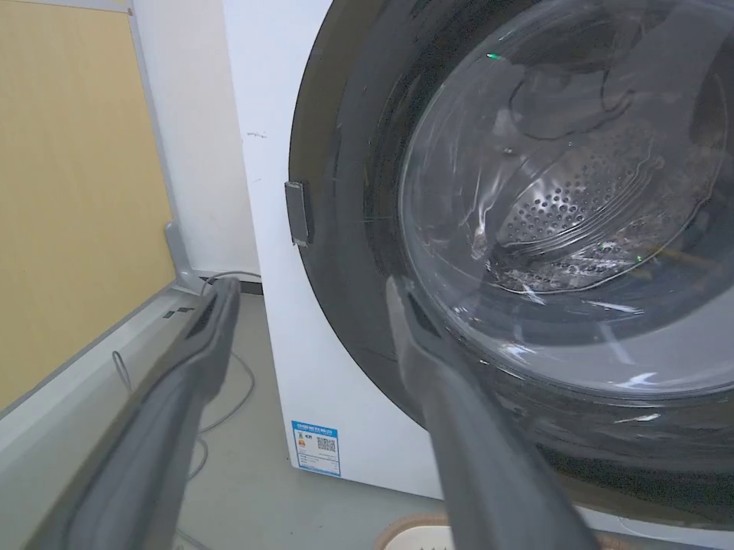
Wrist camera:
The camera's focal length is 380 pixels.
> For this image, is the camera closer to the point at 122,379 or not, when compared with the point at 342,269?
nope
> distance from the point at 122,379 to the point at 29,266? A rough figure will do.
0.32 m
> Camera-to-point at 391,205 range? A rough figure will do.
0.36 m
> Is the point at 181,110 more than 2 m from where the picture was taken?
nope
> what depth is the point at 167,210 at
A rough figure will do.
0.97 m
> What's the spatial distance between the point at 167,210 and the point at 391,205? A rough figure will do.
0.85 m
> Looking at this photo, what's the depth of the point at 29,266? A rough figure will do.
0.63 m
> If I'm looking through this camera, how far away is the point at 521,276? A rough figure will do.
0.41 m
